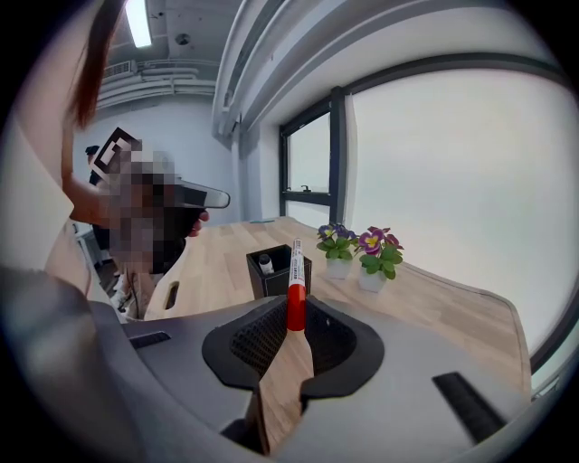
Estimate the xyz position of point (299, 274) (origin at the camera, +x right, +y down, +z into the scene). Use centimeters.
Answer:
(0.3, 4.1, 12.4)

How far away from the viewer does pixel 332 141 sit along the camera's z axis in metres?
0.881

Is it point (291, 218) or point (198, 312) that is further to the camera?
point (291, 218)

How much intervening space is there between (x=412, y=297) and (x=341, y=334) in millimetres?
332

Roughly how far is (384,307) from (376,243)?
142 mm

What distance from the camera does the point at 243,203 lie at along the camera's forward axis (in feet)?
7.322

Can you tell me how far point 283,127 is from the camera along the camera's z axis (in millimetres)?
1424

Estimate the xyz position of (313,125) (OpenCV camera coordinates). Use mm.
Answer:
(153, -982, 1081)

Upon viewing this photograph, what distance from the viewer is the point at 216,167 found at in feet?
6.558

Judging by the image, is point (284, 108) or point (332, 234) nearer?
point (332, 234)

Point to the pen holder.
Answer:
(274, 272)

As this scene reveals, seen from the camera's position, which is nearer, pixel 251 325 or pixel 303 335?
pixel 251 325

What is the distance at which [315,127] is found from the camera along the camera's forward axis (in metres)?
1.073

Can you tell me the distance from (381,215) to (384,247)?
2.202ft

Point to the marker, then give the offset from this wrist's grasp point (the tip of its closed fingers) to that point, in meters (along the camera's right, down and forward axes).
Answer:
[296,282], offset (0.006, -0.007, 0.010)

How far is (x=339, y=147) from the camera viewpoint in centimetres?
84.7

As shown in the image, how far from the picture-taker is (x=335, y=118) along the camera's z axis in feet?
2.650

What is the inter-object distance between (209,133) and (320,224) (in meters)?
2.380

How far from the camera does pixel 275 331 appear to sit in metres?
0.082
